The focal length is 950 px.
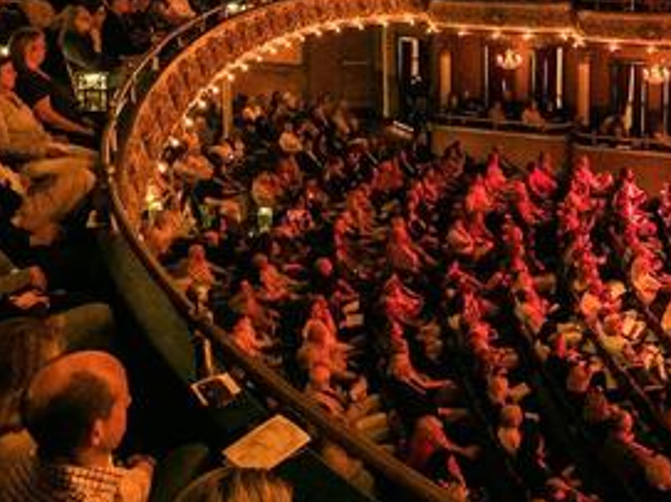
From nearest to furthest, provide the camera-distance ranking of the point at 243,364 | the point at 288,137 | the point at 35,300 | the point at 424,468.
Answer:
the point at 243,364 → the point at 35,300 → the point at 424,468 → the point at 288,137

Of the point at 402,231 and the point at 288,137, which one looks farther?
the point at 288,137

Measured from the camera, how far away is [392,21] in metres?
25.1

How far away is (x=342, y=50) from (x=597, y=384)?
65.0ft

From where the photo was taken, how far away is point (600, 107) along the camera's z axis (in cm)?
2415

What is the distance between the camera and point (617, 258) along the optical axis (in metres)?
14.1

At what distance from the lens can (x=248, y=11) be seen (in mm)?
17266

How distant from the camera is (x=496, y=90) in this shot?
84.3 feet

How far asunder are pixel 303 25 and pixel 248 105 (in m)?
2.04

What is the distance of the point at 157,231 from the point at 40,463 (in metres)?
6.69

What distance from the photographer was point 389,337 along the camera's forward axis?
9.62 metres

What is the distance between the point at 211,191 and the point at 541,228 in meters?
5.34

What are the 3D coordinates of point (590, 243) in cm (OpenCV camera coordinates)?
(395, -10, 1436)

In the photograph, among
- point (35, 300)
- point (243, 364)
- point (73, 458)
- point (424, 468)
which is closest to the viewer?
point (73, 458)

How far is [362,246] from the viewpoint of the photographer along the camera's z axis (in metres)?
13.7

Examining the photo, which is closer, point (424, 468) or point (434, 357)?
point (424, 468)

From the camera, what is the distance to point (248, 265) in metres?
10.9

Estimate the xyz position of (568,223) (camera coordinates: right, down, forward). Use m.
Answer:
(3.67, -0.42, 14.62)

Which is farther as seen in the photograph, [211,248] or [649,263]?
[649,263]

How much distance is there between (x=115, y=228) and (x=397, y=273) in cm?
676

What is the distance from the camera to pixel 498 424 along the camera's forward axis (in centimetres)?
845

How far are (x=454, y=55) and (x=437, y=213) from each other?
39.0 ft

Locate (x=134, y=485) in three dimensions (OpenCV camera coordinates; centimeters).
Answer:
(-55, 65, 284)
